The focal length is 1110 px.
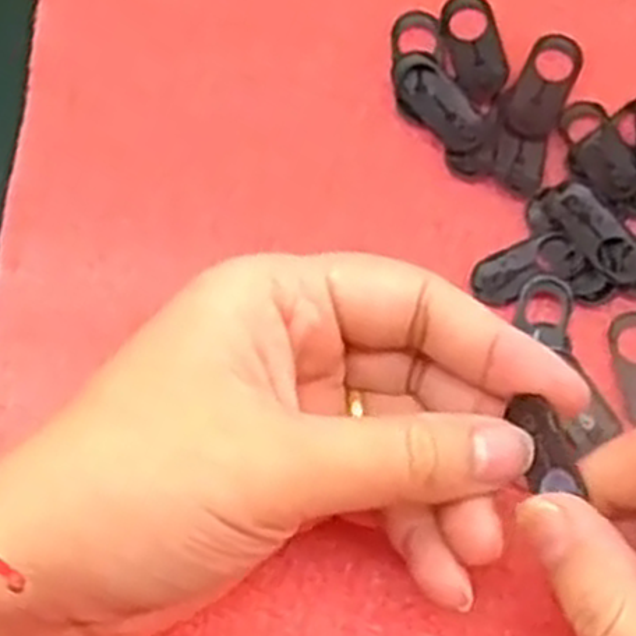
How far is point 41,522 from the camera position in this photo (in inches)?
8.69

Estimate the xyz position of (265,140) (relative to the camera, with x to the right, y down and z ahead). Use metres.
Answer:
(-0.013, -0.047, 0.311)

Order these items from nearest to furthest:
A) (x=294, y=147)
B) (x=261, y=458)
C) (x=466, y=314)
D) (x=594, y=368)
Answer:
(x=261, y=458) → (x=466, y=314) → (x=594, y=368) → (x=294, y=147)

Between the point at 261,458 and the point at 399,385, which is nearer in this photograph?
the point at 261,458

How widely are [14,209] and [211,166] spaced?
0.176 feet

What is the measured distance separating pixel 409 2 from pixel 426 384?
0.375 ft

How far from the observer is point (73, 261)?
1.013ft

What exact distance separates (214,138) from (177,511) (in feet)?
0.42

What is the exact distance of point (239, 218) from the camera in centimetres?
30.6

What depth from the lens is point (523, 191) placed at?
0.970ft

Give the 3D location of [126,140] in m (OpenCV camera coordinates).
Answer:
(-0.051, -0.047, 0.316)

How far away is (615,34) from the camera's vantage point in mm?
306

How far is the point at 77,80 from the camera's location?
0.33 m

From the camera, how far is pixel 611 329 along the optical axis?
28.4 cm

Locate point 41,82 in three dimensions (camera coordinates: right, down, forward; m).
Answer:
(-0.075, -0.063, 0.327)

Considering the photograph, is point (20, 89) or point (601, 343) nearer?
point (601, 343)

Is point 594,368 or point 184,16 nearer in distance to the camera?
point 594,368

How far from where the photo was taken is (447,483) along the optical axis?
0.23m

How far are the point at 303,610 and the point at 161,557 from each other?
68 millimetres

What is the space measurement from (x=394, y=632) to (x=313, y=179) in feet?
0.40

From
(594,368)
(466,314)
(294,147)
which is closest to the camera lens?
(466,314)

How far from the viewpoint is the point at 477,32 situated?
31.1cm
